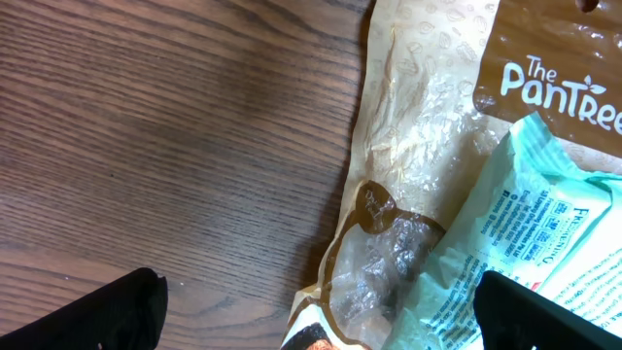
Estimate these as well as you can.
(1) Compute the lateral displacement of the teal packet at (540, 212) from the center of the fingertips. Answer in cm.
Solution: 6.7 cm right
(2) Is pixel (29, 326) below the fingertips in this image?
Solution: yes
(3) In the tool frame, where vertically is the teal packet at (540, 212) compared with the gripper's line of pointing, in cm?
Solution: 2.3 cm up
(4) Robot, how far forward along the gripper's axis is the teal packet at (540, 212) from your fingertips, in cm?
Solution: 0.5 cm
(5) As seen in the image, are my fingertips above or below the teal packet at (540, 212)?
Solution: below
